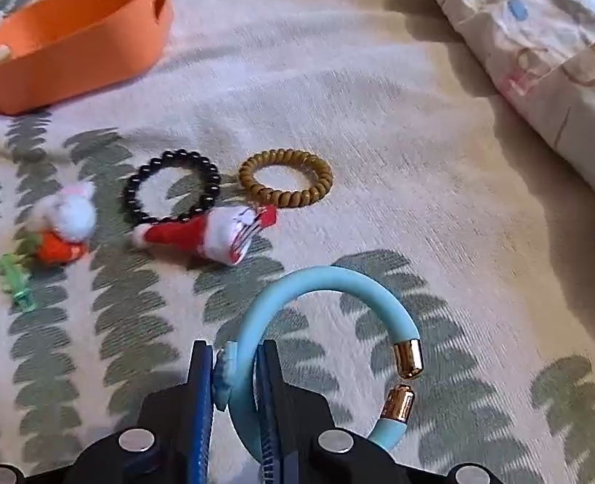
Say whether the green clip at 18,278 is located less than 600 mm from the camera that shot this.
Yes.
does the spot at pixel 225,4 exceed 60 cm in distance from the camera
No.
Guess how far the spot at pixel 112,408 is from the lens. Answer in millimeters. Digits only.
195
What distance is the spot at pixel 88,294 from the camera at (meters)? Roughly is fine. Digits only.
0.24
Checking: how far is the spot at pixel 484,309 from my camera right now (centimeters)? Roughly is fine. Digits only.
21
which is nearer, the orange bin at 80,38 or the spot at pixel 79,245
spot at pixel 79,245
